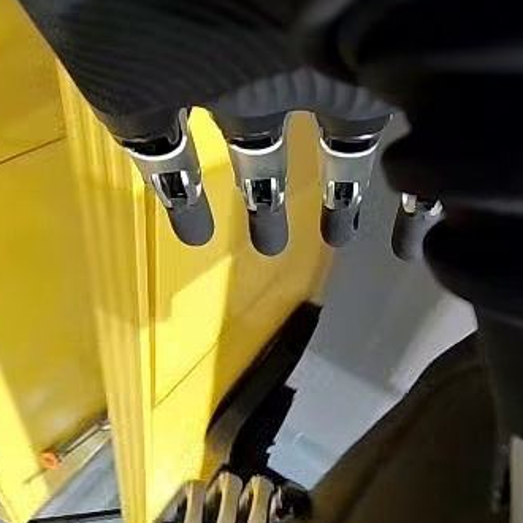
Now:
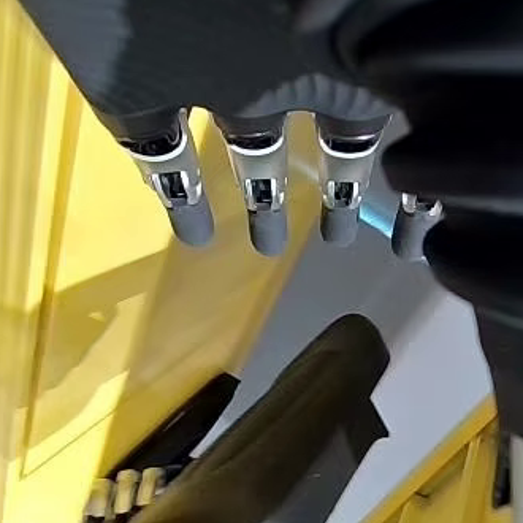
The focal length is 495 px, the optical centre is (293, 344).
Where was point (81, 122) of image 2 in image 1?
hidden
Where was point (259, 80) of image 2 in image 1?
on the gripper
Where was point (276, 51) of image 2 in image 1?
on the gripper
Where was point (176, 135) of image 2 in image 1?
on the gripper
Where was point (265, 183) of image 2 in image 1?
on the gripper
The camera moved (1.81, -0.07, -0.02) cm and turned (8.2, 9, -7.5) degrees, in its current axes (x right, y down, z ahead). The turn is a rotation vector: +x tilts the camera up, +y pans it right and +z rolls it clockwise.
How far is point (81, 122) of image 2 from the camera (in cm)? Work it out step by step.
Same point in image 1: hidden, so can't triangulate
Depth by eye ≈ 20.6 cm
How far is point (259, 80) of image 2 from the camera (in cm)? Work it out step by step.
Same point in image 1: it moves with the camera, so can't triangulate
Depth by eye ≈ 8.3 cm
